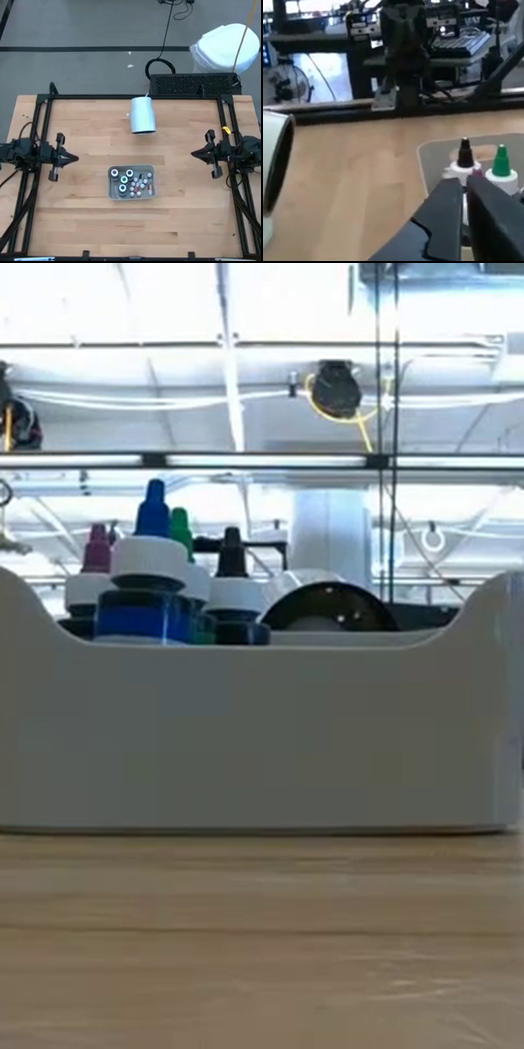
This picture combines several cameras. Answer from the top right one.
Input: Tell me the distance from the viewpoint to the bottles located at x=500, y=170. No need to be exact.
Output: Approx. 29 cm
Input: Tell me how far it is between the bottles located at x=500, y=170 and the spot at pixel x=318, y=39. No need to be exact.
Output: Approx. 105 cm
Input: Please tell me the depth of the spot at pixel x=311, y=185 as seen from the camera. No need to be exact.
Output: Approx. 52 cm
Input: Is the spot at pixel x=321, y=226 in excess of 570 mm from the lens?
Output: No
